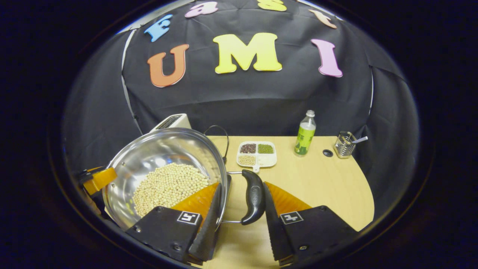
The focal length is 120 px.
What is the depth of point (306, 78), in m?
0.505
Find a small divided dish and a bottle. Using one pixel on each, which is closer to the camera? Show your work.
Small divided dish: pixel (264, 160), depth: about 45.3 cm
Bottle: pixel (307, 125), depth: about 37.9 cm
Comparison: 37.9 < 45.3
Answer: bottle
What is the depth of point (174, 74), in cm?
51.1
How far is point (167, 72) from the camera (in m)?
0.492
